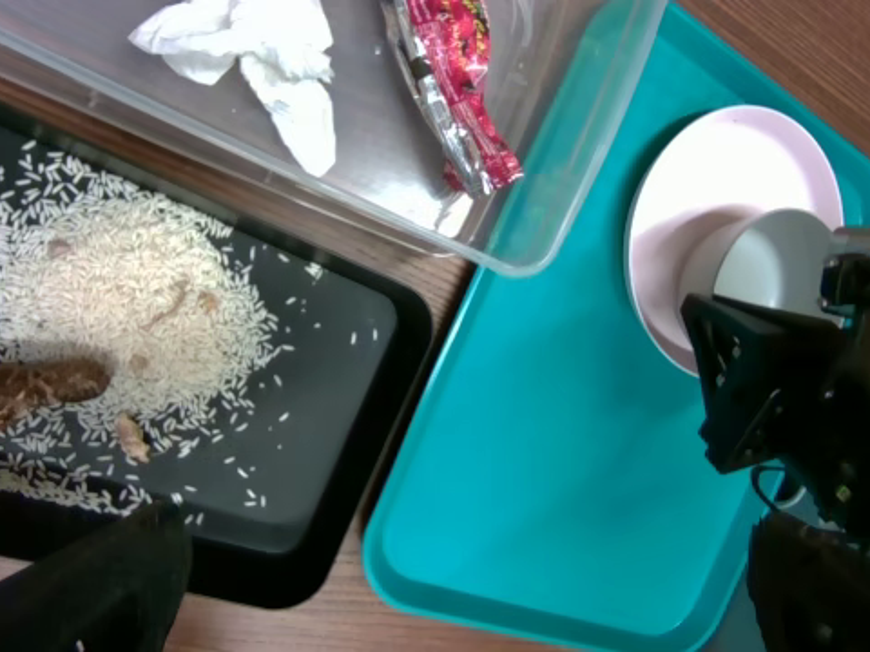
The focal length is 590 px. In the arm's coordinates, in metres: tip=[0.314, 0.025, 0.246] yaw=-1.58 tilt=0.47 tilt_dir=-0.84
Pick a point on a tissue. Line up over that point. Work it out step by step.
Tissue: at (202, 33)
Going straight down, the gripper lands at: (311, 326)
Gap right in the picture ≈ -0.046 m
Gap up in the picture ≈ 0.136 m
Picture right, in the arm's axes = (cos(yaw), sin(yaw)) = (cos(-1.58), sin(-1.58)) = (-0.009, -1.000)
Picture up, in the arm's axes = (-sin(yaw), cos(yaw)) = (1.000, -0.009)
Move = gap right × picture right + gap up × picture up = -0.046 × (-0.009, -1.000) + 0.136 × (1.000, -0.009) = (0.136, 0.045) m
New position = tip + move = (0.314, 0.025) + (0.136, 0.045) = (0.450, 0.070) m
Distance to move = √(0.136² + 0.045²) = 0.143 m
Lined up to begin with (within 0.02 m)? 0.143 ≥ 0.02, so no
